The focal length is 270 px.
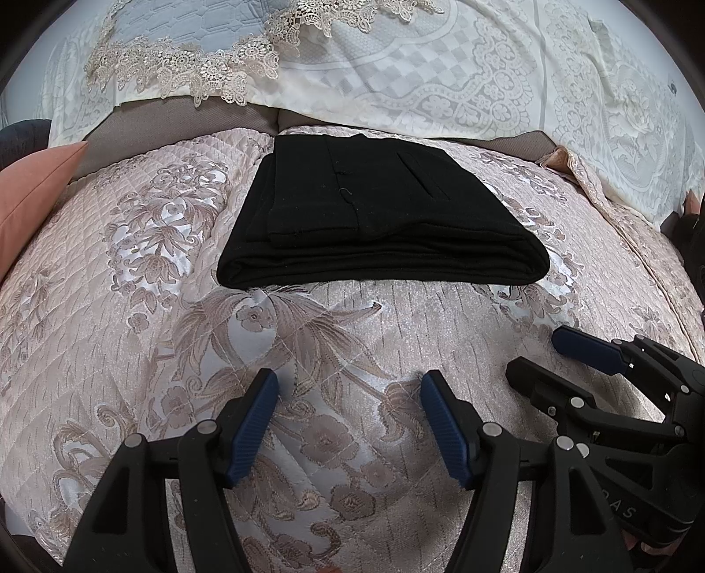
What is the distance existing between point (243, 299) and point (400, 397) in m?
0.102

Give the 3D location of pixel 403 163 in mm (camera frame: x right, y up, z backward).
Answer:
(51, 126, -221)

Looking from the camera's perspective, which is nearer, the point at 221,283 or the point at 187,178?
the point at 221,283

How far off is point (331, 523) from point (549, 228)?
1.011 feet

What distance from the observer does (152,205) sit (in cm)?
22.6

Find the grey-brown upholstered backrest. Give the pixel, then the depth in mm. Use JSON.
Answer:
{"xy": [185, 118], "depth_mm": 327}

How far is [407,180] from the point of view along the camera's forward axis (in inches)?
7.70

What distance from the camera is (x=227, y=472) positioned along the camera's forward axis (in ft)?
0.197

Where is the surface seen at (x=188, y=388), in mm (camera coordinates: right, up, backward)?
(-80, -43, -114)

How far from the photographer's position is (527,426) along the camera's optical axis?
0.104 meters

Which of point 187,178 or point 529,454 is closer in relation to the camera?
point 529,454

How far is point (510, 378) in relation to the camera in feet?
0.390

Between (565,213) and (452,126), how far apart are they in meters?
0.232

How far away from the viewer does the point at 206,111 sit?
0.328 metres

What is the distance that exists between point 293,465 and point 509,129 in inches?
21.33

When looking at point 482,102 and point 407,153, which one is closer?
point 407,153

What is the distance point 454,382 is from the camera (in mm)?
119

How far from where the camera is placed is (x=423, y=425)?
0.340 feet
